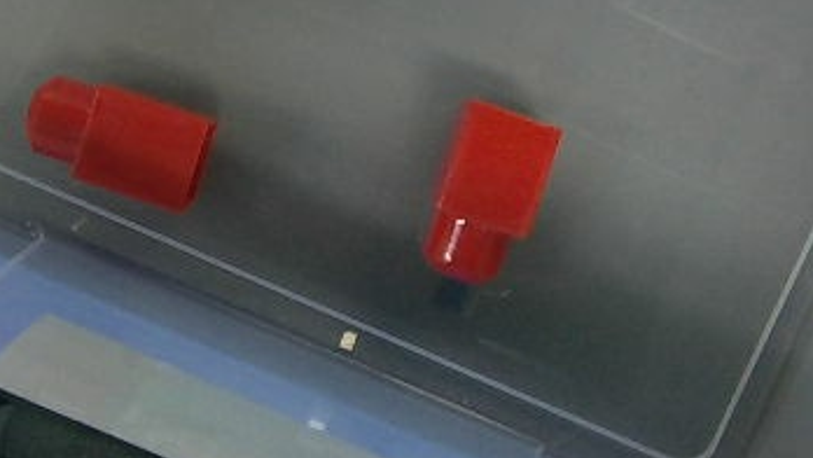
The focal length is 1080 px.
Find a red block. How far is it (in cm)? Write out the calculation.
Position in the image: (129, 143)
Opposite edges: (29, 111), (201, 166)
Size in pixels = √((201 − 29)² + (166 − 111)²) = 181 px
True size ≈ 5.8 cm
Distance = focal length × true size ÷ size in pixels = 1080 × 5.8 ÷ 181 = 34.6 cm
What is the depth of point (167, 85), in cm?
37.6
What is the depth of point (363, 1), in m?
0.377
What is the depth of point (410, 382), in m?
0.388
